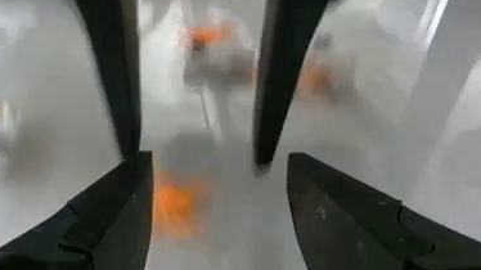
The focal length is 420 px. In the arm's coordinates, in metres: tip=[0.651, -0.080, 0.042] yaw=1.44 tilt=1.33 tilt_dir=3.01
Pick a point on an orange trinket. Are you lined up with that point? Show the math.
Orange trinket: at (174, 203)
Where the gripper would land if lowered vertically: (217, 247)
Offset right in the image ~ -0.013 m
Offset up in the image ~ 0.017 m
Image right, in the arm's axes = (cos(yaw), sin(yaw)) = (cos(1.44), sin(1.44)) = (0.130, 0.991)
Image up, in the arm's axes = (-sin(yaw), cos(yaw)) = (-0.991, 0.130)
Move = offset right * image right + offset up * image up = -0.013 * (0.130, 0.991) + 0.017 * (-0.991, 0.130) = (-0.019, -0.011) m
Target = tip + move = (0.651, -0.080) + (-0.019, -0.011) = (0.632, -0.091) m
Distance to move = sqrt((-0.019)**2 + (-0.011)**2) = 0.022 m
Lined up (within 0.02 m)? 0.022 >= 0.02, so no
